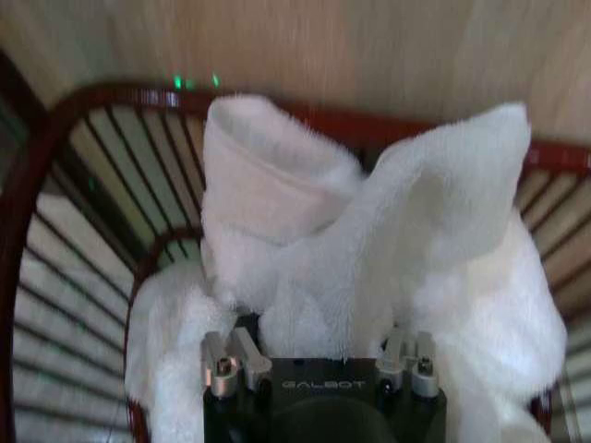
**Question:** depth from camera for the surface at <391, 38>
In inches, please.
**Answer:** Close to 7.4 inches.

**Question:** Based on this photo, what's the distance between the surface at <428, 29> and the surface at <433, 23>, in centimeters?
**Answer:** Looks like 0.3 centimeters.

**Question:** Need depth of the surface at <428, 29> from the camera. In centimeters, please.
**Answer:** Around 18.0 centimeters.

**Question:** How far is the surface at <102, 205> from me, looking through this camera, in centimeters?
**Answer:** It's roughly 37.2 centimeters from the lens.

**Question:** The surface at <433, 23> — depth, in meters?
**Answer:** That's 0.177 meters.

